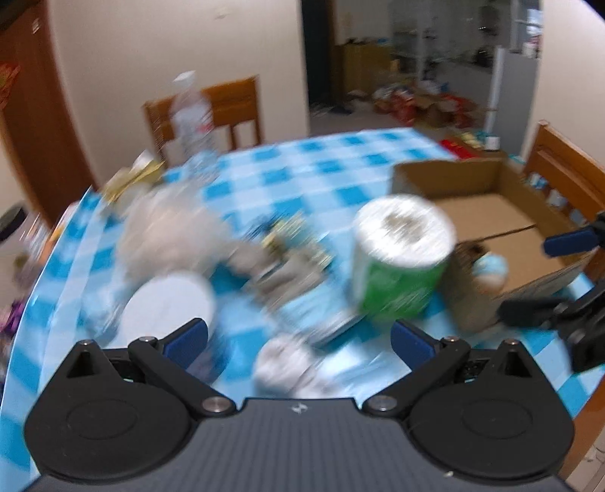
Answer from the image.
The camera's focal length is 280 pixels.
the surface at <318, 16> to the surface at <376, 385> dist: 4298 mm
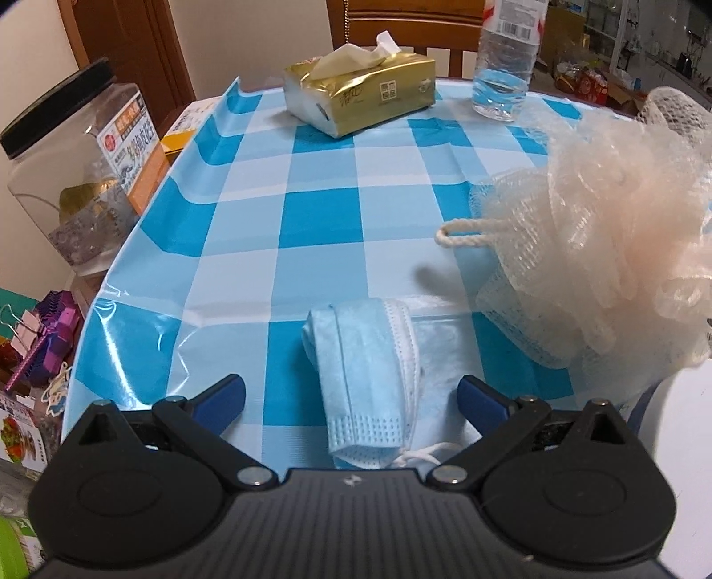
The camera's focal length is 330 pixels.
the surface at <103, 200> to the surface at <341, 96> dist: 209 mm
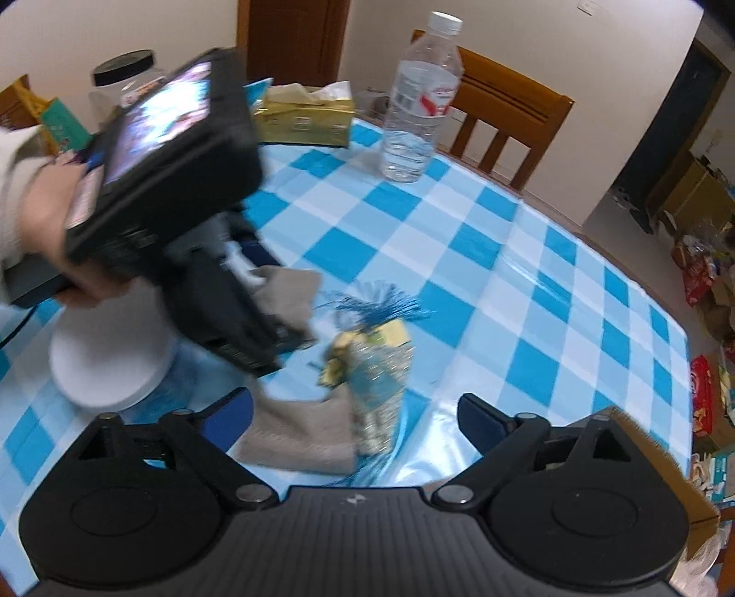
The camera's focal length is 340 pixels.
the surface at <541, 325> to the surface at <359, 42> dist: 2123 mm
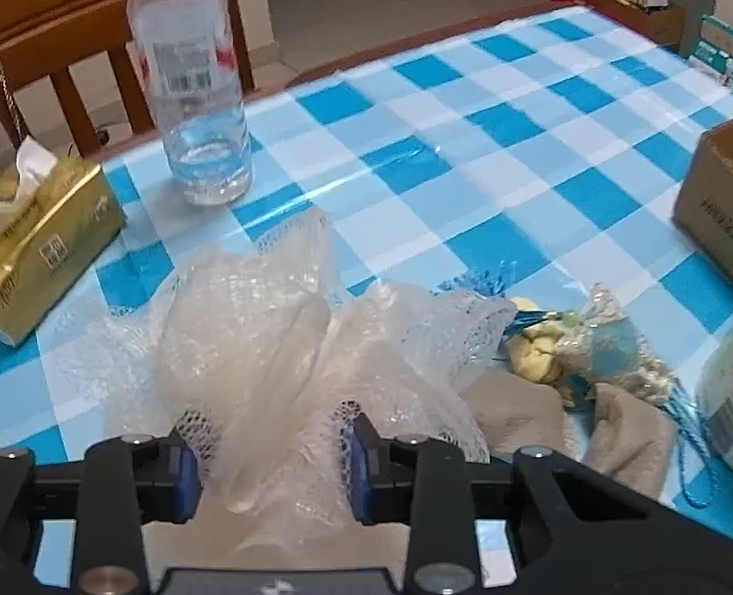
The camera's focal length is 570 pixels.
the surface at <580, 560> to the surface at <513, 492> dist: 30 mm
